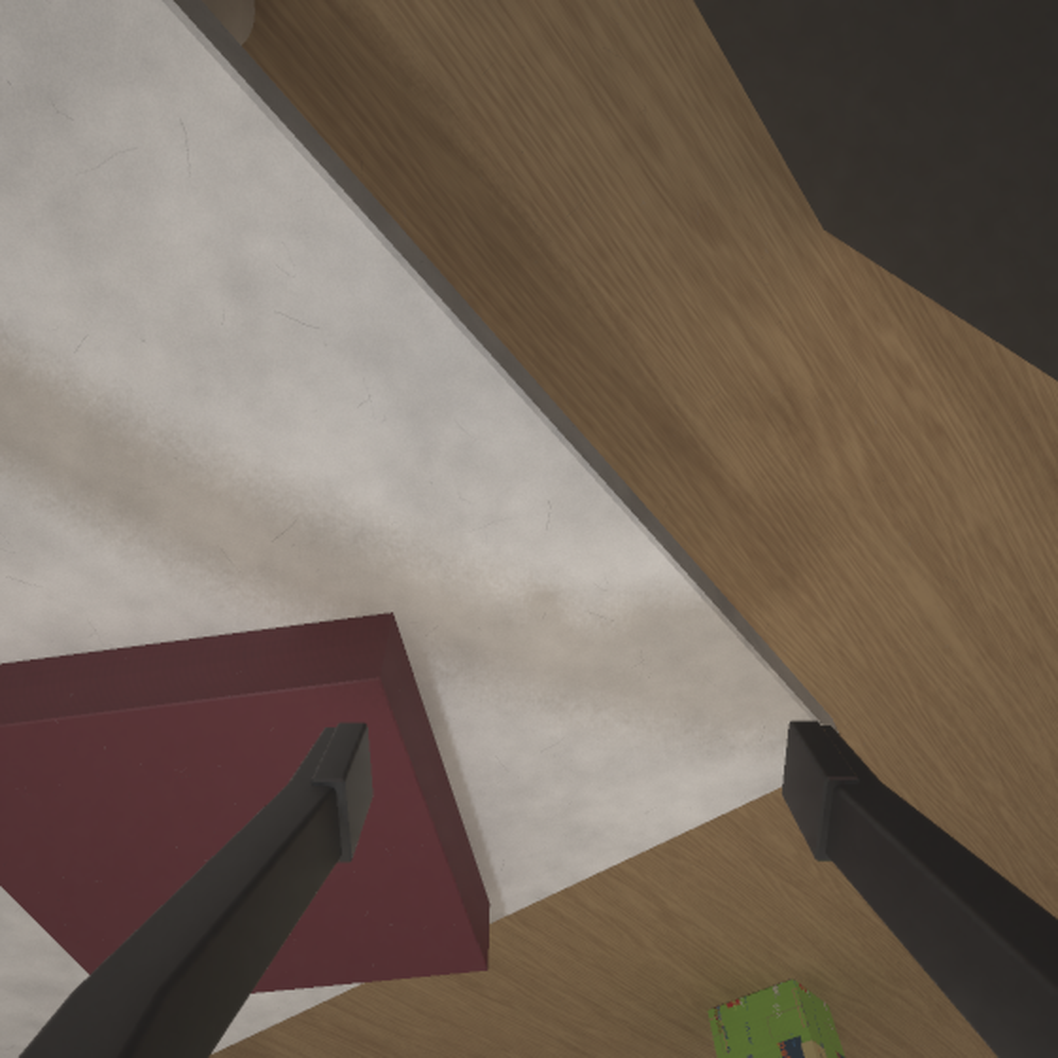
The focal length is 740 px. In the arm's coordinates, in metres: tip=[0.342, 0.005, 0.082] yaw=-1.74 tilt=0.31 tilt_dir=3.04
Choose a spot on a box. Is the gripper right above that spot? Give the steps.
Box: pixel (201, 762)
Where the gripper would land: (548, 446)
Gap right in the image ≈ -0.160 m
Gap up in the image ≈ -0.135 m
Image right, in the arm's axes = (cos(yaw), sin(yaw)) = (cos(-1.74), sin(-1.74)) = (-0.168, -0.986)
Image up, in the arm's axes = (-sin(yaw), cos(yaw)) = (0.986, -0.168)
Move = gap right × image right + gap up × image up = -0.160 × (-0.168, -0.986) + (-0.135) × (0.986, -0.168) = (-0.106, 0.180) m
Target = tip + move = (0.342, 0.005) + (-0.106, 0.180) = (0.236, 0.185) m
Distance to move = √((-0.106)² + 0.180²) = 0.209 m
Lined up (within 0.02 m)? 0.209 ≥ 0.02, so no
